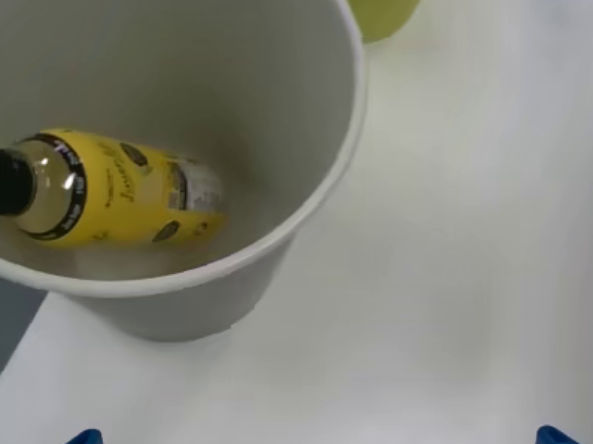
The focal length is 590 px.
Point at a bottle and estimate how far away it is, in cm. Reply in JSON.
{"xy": [51, 188], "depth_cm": 28.5}
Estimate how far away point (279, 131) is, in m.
0.394
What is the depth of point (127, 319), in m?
0.334
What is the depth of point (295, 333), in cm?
45.6
